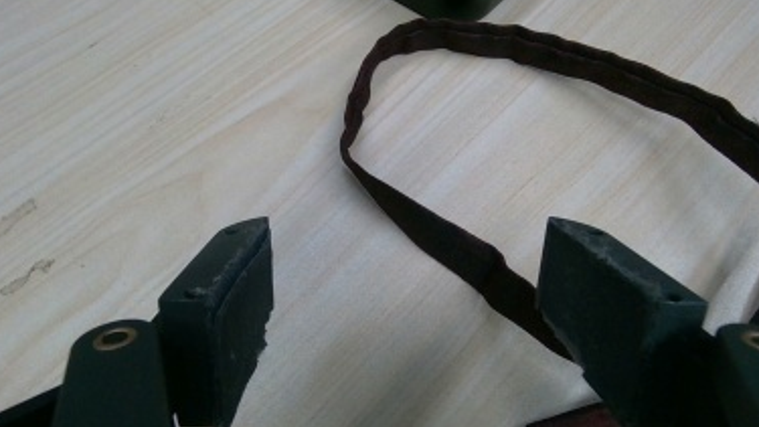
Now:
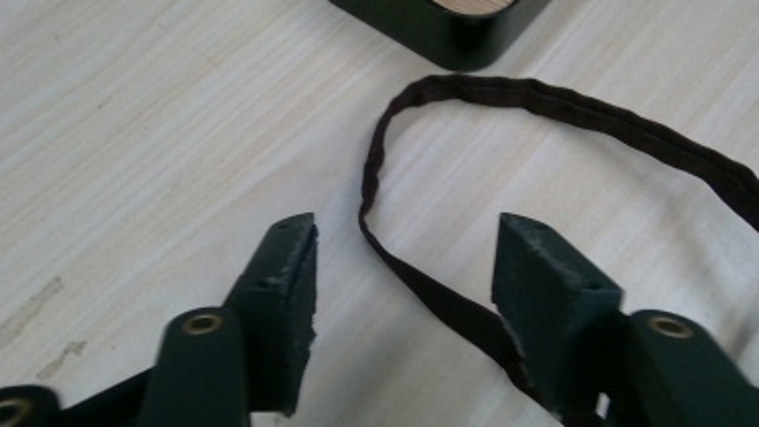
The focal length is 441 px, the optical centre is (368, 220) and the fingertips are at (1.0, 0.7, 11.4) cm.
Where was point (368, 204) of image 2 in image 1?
[351, 136]
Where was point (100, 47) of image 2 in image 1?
out of view
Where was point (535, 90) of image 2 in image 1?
[520, 36]
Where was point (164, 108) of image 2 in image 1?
[155, 49]
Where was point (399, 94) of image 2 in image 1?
[386, 33]
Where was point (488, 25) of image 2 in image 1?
out of view
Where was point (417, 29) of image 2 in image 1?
out of view
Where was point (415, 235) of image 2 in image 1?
[398, 168]
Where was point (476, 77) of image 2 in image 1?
[463, 23]
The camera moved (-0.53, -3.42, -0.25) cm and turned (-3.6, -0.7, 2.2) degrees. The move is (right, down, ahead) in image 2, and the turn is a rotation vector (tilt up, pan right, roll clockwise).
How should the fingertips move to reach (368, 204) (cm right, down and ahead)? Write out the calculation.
In image 1: (351, 136)
Lens distortion: small
Corrected for the turn = (351, 136) rotated by (3.6, 0.7, -2.2) degrees = (352, 108)
Disparity in y = 108 − 204 = -96 px
Pixels from centre = 108 − 220 = -112 px
Depth = (focal length × move down − pixels from centre × move ahead) / disparity = (441 × (-3.42) − (-112) × (-0.25)) / (-96) = (-1508.22 − 28) / (-96) = -1536.22 / (-96) = 16.0 cm
Right of the camera = (x − centre x) × depth / focal length = (368 − 368) × 16.0 / 441 = 0.0 cm
Down from the camera = (y − centre y) × depth / focal length = (204 − 220) × 16.0 / 441 = -0.6 cm
From the fingertips = (right, down, depth) − fingertips = (0.0, -0.6, 16.0) − (1.0, 0.7, 11.4) = (-1.0, -1.3, 4.6) cm
Between the fingers? no
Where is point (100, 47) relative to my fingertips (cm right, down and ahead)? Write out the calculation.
In image 1: out of view, so can't triangulate
Depth by eye ≈ 20.3 cm
Right of the camera ≈ -12.5 cm
Down from the camera ≈ -8.1 cm
From the fingertips = (right, down, depth) − fingertips = (-12.5, -8.1, 20.3) − (1.0, 0.7, 11.4) = (-13.5, -8.8, 8.9) cm
Between the fingers? no
